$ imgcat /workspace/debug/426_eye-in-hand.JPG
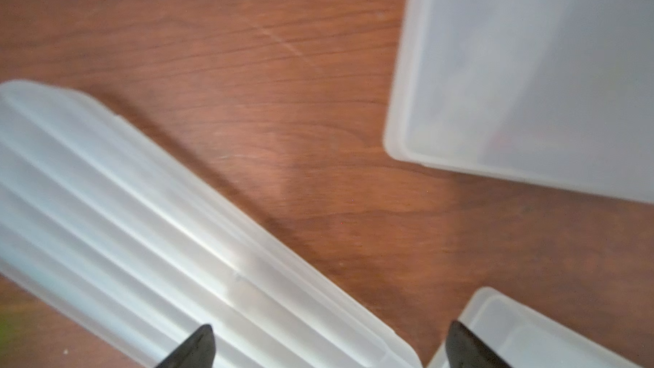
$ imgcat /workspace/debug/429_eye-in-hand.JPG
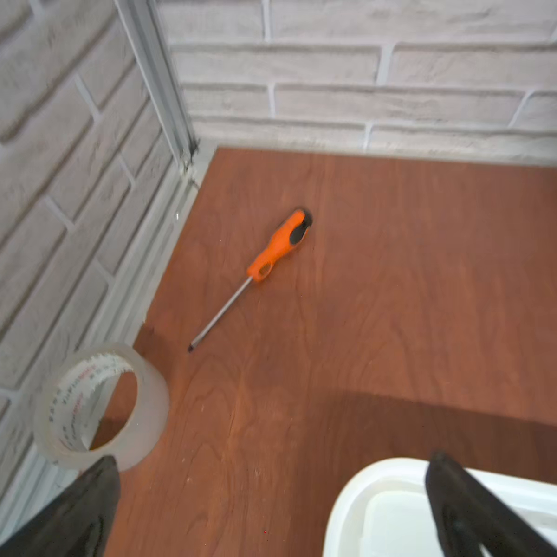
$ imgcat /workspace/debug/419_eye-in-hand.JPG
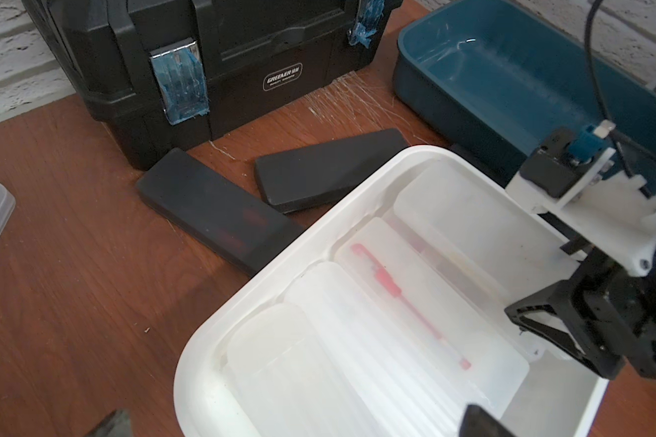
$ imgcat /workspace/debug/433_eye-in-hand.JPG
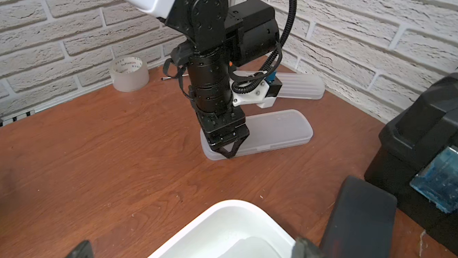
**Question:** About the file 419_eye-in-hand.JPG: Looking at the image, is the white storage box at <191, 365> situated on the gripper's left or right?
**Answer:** left

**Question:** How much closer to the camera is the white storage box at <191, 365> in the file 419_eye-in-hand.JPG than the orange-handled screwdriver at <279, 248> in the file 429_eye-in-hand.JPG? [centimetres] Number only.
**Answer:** 11.7

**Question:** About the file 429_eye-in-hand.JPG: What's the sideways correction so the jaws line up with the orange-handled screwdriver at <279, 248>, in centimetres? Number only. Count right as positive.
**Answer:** +0.4

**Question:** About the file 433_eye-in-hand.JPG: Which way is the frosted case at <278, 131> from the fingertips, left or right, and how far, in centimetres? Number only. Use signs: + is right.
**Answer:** +16.5

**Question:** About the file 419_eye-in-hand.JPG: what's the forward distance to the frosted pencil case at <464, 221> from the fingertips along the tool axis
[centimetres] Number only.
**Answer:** 25.6

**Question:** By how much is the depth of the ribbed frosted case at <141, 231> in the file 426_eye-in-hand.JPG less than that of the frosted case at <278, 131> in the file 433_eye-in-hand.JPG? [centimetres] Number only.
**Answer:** 35.6

